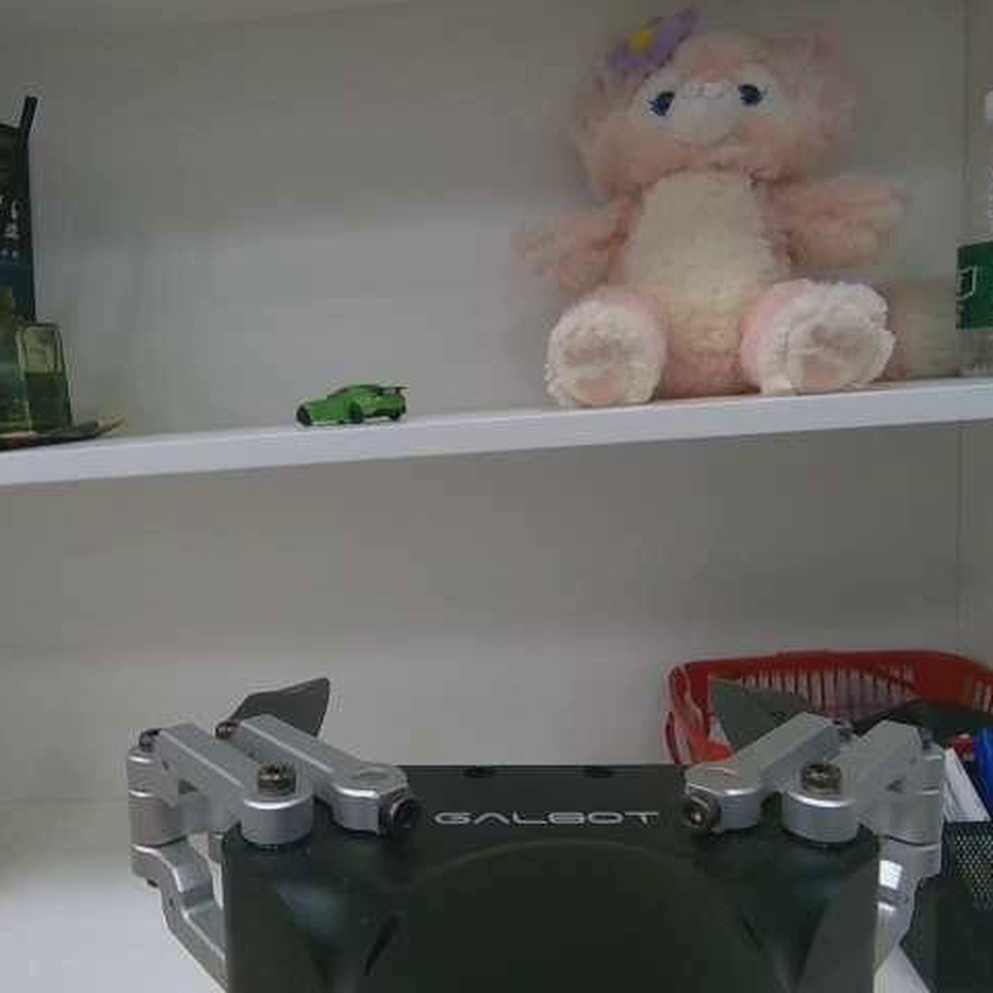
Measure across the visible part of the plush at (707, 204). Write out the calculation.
Physical size: about 19.7 cm
Endpoints: (592, 212), (900, 192)
Size in pixels = sqrt((900 - 592)^2 + (212 - 192)^2) = 309 px
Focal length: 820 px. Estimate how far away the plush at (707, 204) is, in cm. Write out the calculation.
Distance = focal length * physical size / size in pixels = 820 * 19.7 / 309 = 52.3 cm
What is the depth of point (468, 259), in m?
0.672
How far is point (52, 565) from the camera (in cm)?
74.1
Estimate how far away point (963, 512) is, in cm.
67.0
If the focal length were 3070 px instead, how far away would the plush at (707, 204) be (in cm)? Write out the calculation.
Distance = focal length * physical size / size in pixels = 3070 * 19.7 / 309 = 195.7 cm
